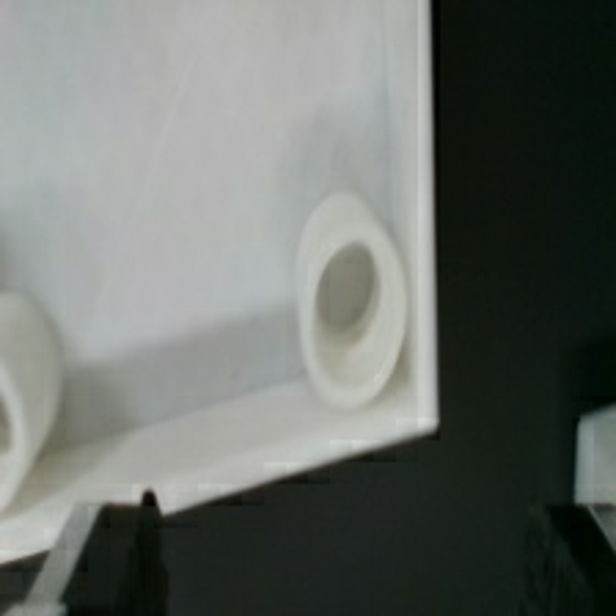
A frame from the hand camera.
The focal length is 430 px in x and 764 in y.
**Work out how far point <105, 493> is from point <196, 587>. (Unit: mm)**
53 millimeters.

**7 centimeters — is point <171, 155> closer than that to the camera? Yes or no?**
No.

